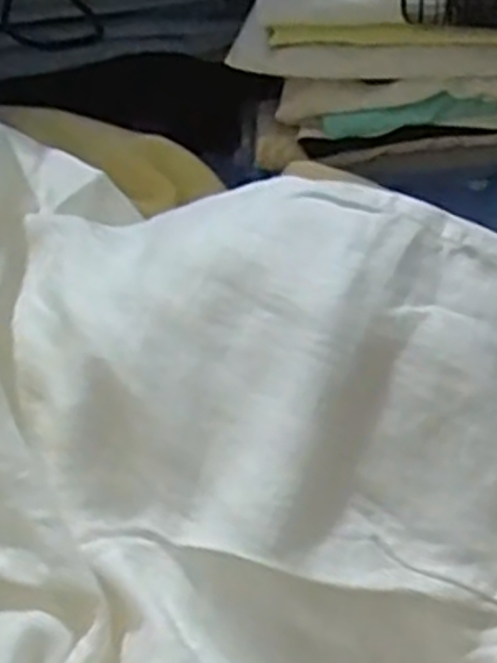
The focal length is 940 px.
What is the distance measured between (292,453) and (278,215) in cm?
10.5

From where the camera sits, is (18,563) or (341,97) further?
(341,97)

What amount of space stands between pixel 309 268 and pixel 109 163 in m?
0.239

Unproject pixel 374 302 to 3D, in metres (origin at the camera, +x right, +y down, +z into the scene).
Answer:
(0.050, -0.012, 0.371)

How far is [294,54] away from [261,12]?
33 millimetres

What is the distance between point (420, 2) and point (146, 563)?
32.4 cm

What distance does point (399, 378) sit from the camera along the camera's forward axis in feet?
1.200

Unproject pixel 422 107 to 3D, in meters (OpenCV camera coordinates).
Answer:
(0.105, -0.135, 0.557)

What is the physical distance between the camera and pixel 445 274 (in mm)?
377

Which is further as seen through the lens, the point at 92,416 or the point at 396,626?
the point at 92,416

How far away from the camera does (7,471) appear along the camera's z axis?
400 millimetres

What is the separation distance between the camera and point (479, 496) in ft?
1.167

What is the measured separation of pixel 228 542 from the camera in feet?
1.190

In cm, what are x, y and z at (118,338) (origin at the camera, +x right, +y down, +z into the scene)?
(-5.5, 0.3, 40.6)

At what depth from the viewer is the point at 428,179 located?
0.629 metres

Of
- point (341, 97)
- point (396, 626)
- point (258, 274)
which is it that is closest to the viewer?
point (396, 626)

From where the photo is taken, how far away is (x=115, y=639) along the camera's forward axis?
15.39 inches

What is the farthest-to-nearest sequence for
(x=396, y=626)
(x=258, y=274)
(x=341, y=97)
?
(x=341, y=97) → (x=258, y=274) → (x=396, y=626)

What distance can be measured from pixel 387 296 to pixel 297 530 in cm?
9.7

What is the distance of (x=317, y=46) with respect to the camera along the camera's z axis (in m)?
0.548

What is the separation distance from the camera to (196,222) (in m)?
0.426

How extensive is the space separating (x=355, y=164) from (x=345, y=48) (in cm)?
8.5

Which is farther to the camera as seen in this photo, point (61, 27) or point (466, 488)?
point (61, 27)
